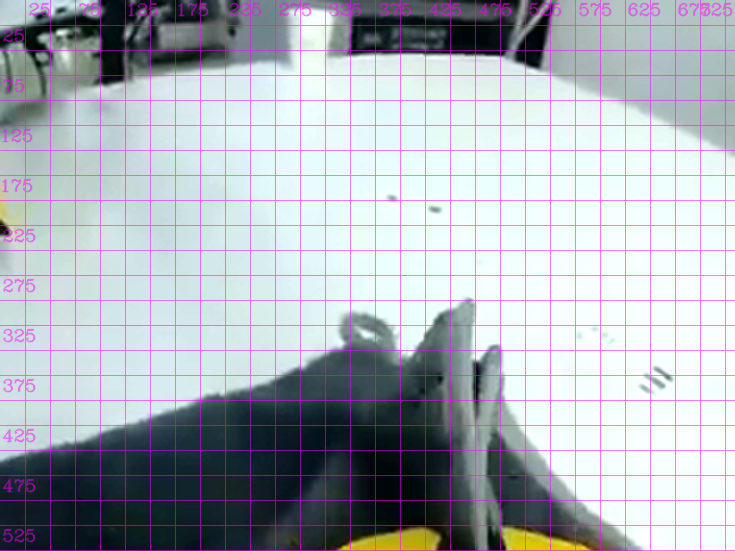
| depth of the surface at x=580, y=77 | 2.52 m |
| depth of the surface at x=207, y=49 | 4.03 m |
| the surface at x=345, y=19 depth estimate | 2.02 m |
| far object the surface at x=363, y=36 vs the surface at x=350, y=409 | the surface at x=363, y=36 |
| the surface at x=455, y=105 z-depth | 0.64 m |
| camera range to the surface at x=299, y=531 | 0.16 m |
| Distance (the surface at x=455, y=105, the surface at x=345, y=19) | 1.63 m |
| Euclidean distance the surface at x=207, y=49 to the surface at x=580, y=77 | 2.98 m |
